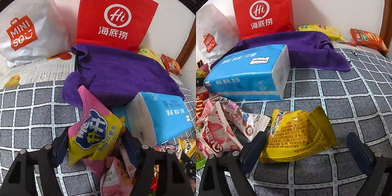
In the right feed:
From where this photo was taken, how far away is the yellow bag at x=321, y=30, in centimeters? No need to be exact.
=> 31
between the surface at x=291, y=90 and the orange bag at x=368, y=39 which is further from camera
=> orange bag at x=368, y=39
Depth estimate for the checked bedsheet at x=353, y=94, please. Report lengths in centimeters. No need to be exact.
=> 14
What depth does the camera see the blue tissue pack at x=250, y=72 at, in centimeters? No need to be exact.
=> 11
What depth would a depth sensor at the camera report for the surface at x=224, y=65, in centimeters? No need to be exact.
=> 14
